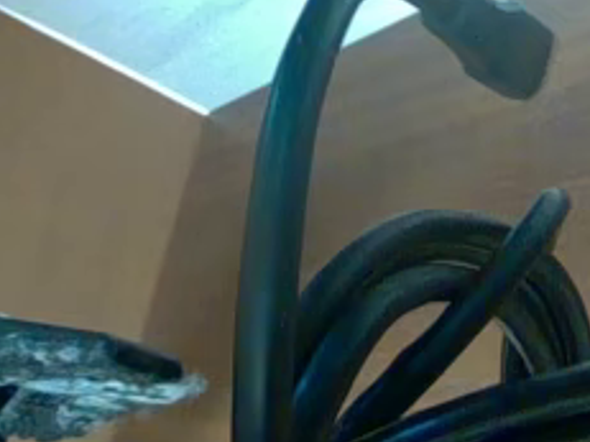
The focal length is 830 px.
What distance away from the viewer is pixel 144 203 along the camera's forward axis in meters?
1.10

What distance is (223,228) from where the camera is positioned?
3.283 ft

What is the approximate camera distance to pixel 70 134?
41.35 inches

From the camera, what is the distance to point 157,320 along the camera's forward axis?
1047 mm

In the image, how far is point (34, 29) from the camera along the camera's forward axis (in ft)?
3.42

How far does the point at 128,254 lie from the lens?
1072 millimetres

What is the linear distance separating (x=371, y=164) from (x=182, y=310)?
326mm

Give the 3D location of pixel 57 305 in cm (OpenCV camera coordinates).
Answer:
(-29.0, 10.3, 100.7)

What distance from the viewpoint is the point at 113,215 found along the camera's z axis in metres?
1.07

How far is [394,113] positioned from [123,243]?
1.416 ft

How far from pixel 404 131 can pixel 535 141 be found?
0.17 meters

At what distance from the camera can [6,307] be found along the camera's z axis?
0.97 metres

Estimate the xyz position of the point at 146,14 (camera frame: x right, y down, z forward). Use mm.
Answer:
(-174, -242, 966)

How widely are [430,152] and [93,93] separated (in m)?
0.52

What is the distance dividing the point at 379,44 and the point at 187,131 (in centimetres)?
36.6

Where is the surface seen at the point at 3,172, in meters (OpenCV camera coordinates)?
(-0.352, -0.059, 0.992)

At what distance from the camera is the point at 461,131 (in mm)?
721
